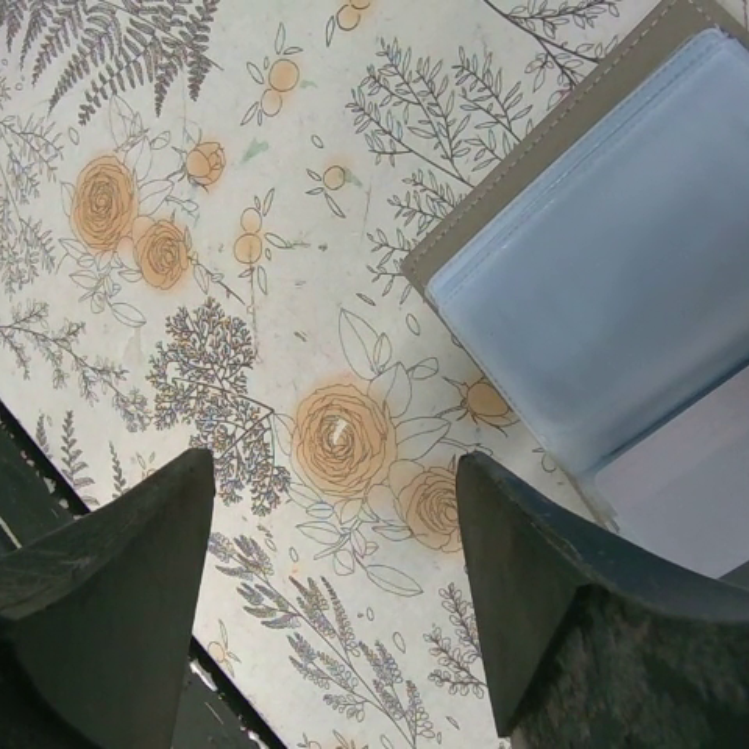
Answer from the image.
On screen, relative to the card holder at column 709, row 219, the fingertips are lower.
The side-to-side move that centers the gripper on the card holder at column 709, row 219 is 0.090 m to the right.
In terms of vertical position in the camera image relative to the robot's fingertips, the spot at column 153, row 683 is further down.
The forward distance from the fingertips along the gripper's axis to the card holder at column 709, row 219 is 0.051 m.
